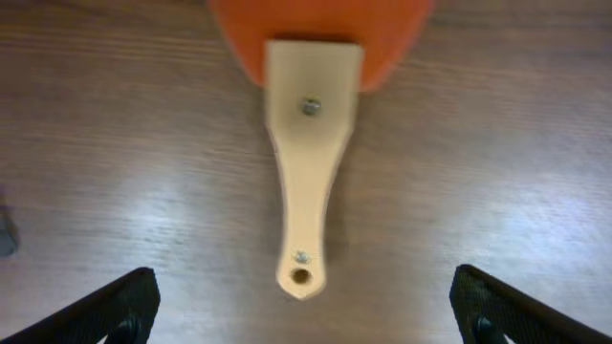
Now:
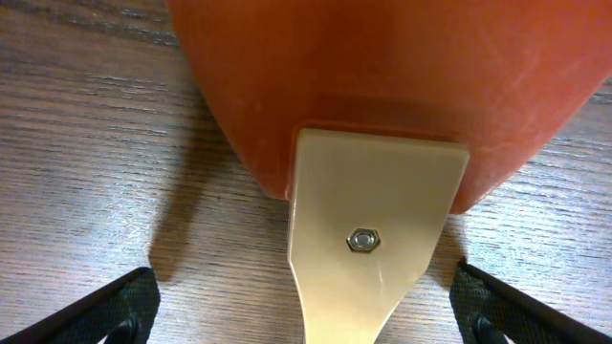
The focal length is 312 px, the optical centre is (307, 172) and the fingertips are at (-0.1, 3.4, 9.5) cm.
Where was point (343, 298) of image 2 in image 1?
[304, 147]
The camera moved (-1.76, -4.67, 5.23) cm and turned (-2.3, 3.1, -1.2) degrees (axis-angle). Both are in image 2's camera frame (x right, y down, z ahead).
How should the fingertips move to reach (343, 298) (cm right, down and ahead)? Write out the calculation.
In image 1: (304, 147)
Lens distortion: small
Corrected for the turn = (304, 147) rotated by (2.3, -3.1, 1.2) degrees = (288, 134)
Parallax in y = 134 - 298 = -164 px
Pixels from centre = 134 - 172 = -38 px
Depth = (focal length * move down - pixels from centre * move ahead) / parallax = (312 * (-4.67) - (-38) * 5.23) / (-164) = (-1457.04 - (-198.74)) / (-164) = -1258.3 / (-164) = 7.7 cm
Right of the camera = (x - centre x) * depth / focal length = (343 - 307) * 7.7 / 312 = 0.9 cm
Down from the camera = (y - centre y) * depth / focal length = (298 - 172) * 7.7 / 312 = 3.1 cm
From the fingertips = (right, down, depth) - fingertips = (0.9, 3.1, 7.7) - (-0.1, 3.4, 9.5) = (1.0, -0.3, -1.8) cm
If I closed now, would that point be between the fingertips? maybe
